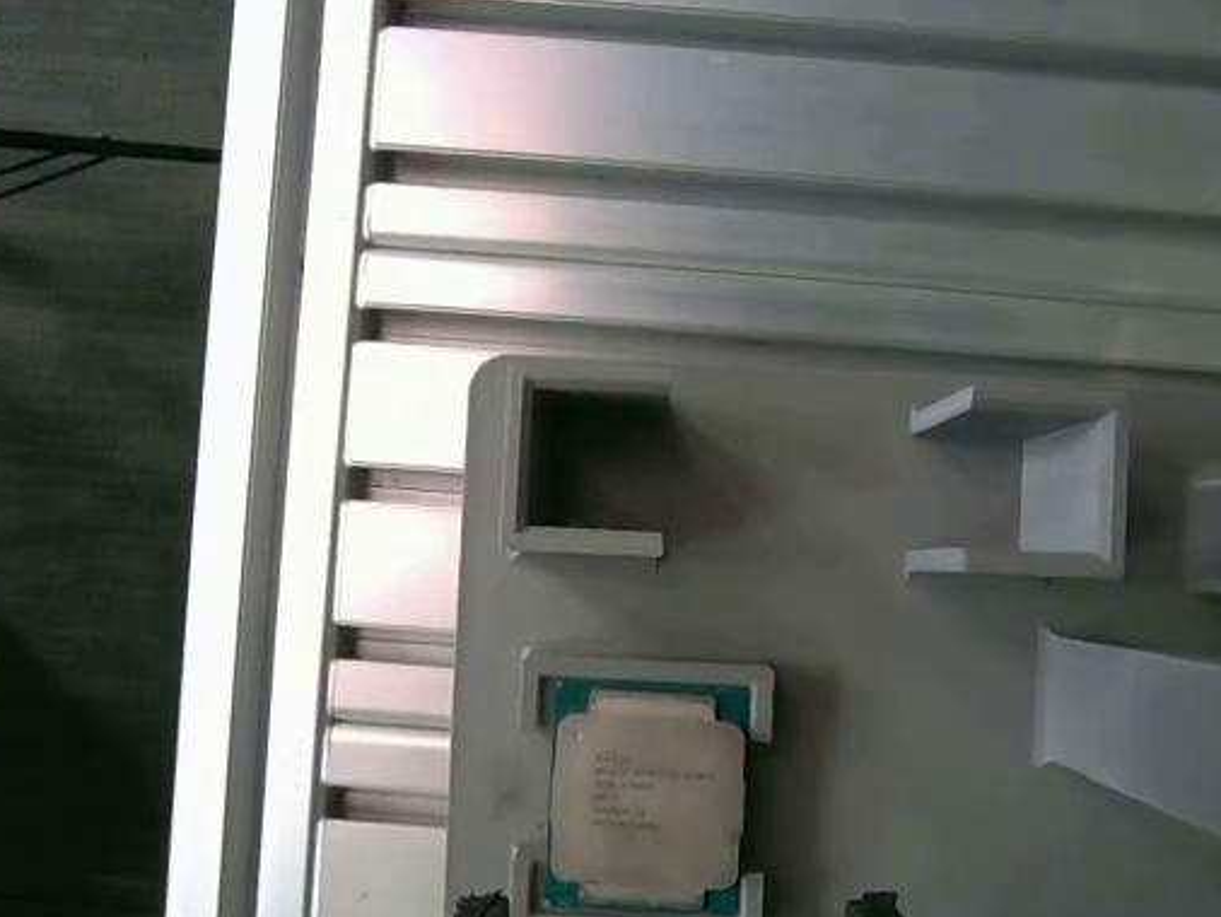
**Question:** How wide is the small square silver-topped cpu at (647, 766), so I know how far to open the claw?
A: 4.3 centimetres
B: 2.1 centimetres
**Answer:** A

